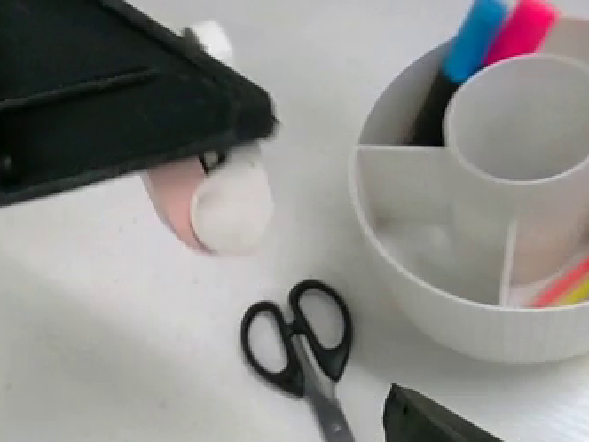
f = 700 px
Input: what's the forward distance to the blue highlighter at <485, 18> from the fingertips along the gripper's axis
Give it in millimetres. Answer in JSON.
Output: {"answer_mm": 216}
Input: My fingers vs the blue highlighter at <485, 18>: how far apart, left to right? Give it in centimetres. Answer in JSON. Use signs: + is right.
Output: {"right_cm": 12.9}
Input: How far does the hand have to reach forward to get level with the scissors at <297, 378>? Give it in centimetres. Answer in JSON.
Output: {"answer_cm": 14.2}
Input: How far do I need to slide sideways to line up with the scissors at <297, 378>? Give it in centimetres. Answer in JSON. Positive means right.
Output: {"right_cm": 5.6}
